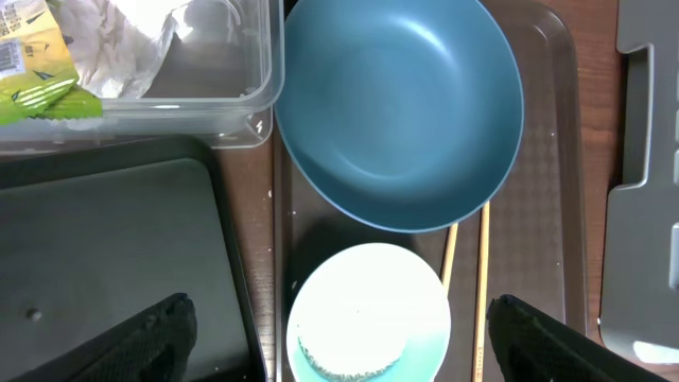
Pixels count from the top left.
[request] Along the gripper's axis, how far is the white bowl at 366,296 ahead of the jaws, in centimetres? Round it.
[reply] 14
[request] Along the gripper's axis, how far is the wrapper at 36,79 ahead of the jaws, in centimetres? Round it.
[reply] 7
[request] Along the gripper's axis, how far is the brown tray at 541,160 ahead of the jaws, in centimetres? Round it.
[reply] 25
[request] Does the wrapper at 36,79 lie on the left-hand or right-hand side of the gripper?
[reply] left
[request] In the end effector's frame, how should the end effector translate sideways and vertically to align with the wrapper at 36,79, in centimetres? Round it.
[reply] left 12 / up 5
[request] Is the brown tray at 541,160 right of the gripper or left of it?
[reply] right
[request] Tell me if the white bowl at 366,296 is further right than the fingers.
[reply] Yes.
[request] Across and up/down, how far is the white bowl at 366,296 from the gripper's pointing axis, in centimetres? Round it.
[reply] right 2 / down 12
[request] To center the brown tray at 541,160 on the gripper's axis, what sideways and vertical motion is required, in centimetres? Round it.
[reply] right 20 / down 5
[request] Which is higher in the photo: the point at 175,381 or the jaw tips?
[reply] The jaw tips.
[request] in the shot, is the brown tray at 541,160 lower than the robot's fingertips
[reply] No.
